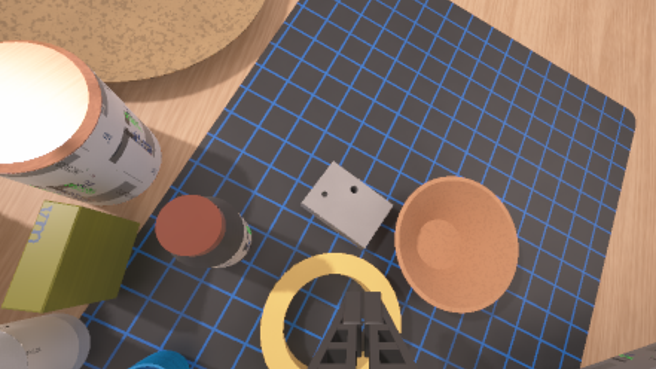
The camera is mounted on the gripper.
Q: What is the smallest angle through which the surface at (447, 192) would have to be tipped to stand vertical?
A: 38 degrees
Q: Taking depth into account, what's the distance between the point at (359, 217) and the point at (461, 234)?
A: 4.0 inches
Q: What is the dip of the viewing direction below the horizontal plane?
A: 76 degrees
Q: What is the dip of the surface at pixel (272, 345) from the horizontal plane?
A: 0 degrees
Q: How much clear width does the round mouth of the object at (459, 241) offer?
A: 4.1 inches
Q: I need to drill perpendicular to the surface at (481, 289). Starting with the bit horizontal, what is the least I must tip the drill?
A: 38 degrees
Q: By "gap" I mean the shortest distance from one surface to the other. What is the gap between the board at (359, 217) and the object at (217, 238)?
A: 1.8 inches
